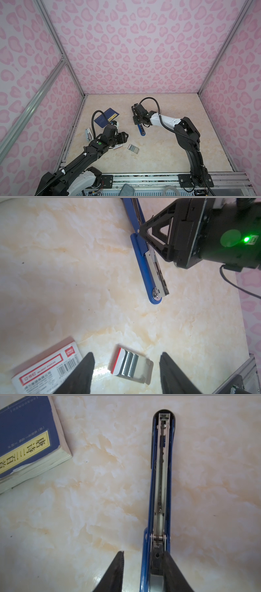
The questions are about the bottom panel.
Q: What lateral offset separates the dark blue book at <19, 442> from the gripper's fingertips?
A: Looks like 17.8 centimeters to the left.
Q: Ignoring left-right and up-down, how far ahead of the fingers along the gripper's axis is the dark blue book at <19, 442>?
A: 11.8 centimeters in the pointing direction.
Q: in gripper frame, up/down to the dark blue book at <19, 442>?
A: 7.9 centimeters up.
